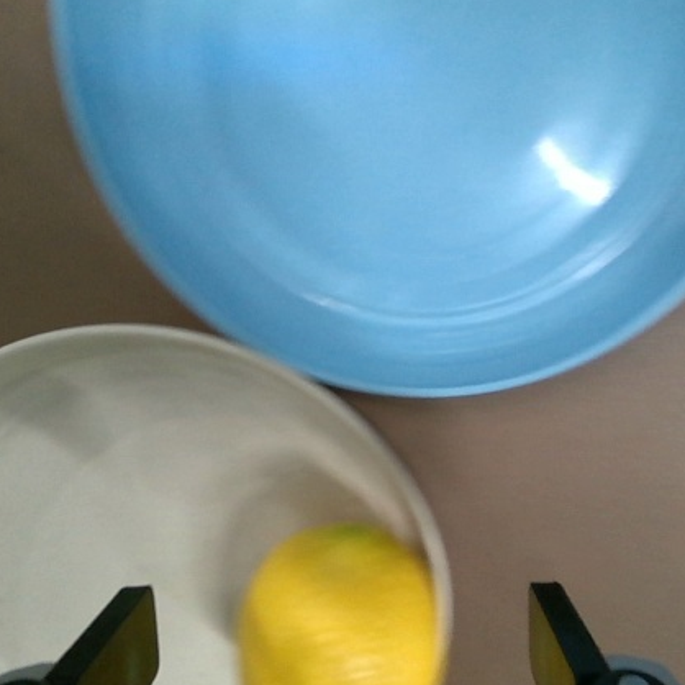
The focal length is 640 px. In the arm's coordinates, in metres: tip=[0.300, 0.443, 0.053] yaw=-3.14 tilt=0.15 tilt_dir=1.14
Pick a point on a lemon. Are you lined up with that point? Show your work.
Lemon: at (343, 635)
Going straight down, the gripper lands at: (350, 558)
Error right in the picture ≈ -0.001 m
Error up in the picture ≈ -0.014 m
Picture right, in the arm's axes = (cos(yaw), sin(yaw)) = (cos(-3.14), sin(-3.14)) = (-1.000, -0.002)
Picture up, in the arm's axes = (-sin(yaw), cos(yaw)) = (0.002, -1.000)
Move = error right · picture right + error up · picture up = -0.001 · (-1.000, -0.002) + (-0.014) · (0.002, -1.000) = (0.001, 0.014) m
New position = tip + move = (0.300, 0.443) + (0.001, 0.014) = (0.301, 0.457) m
Distance to move = √(0.001² + 0.014²) = 0.014 m
Lined up (within 0.02 m)? 0.014 < 0.02, so yes
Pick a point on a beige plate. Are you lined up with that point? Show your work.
Beige plate: at (5, 458)
Going straight down, the gripper lands at: (350, 558)
Error right in the picture ≈ -0.121 m
Error up in the picture ≈ 0.015 m
Picture right, in the arm's axes = (cos(yaw), sin(yaw)) = (cos(-3.14), sin(-3.14)) = (-1.000, -0.002)
Picture up, in the arm's axes = (-sin(yaw), cos(yaw)) = (0.002, -1.000)
Move = error right · picture right + error up · picture up = -0.121 · (-1.000, -0.002) + 0.015 · (0.002, -1.000) = (0.121, -0.015) m
New position = tip + move = (0.300, 0.443) + (0.121, -0.015) = (0.421, 0.428) m
Distance to move = √(0.121² + (-0.015)²) = 0.122 m
Lined up (within 0.02 m)? 0.122 ≥ 0.02, so no
